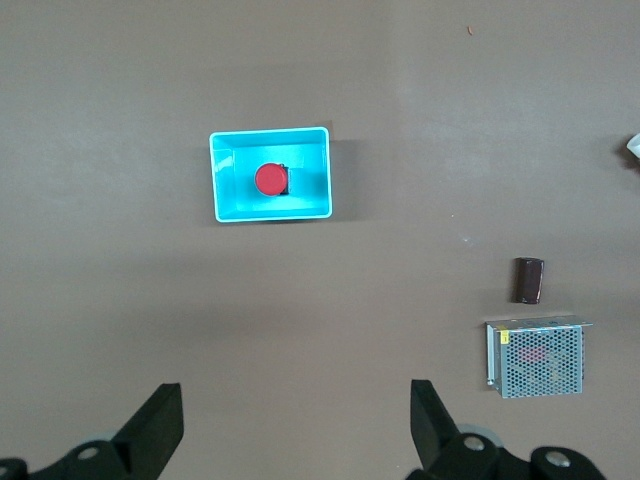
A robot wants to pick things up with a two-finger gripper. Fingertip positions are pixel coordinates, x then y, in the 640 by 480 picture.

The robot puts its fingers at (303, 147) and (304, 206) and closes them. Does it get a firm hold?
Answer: No

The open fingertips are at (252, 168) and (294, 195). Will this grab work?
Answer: Yes

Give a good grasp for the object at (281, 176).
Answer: [[251, 179], [296, 179]]

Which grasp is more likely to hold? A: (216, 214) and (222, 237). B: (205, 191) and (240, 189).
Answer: B

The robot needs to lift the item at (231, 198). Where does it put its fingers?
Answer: [[271, 125], [273, 147]]

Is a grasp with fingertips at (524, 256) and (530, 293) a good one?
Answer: No

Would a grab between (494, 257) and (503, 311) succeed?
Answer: No

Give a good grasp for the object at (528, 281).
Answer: [[521, 310], [534, 249]]

